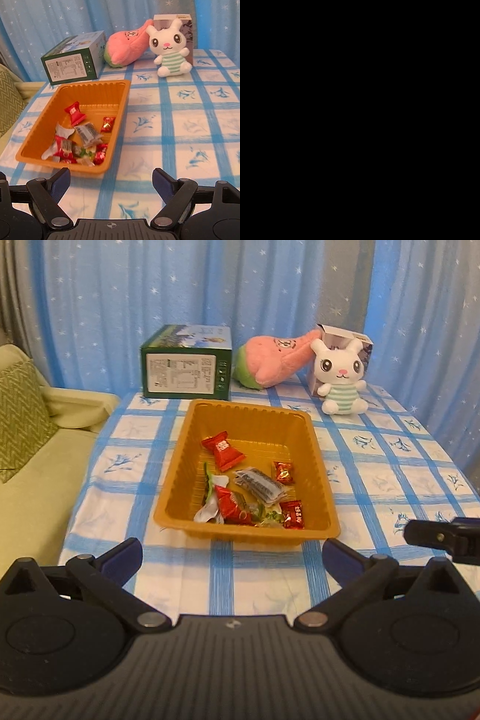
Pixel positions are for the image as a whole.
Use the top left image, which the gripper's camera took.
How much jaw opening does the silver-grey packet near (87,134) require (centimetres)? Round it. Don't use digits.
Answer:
four centimetres
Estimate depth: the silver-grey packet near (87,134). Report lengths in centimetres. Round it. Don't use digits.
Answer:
thirty-nine centimetres
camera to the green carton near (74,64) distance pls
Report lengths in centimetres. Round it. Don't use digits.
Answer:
fifty-nine centimetres
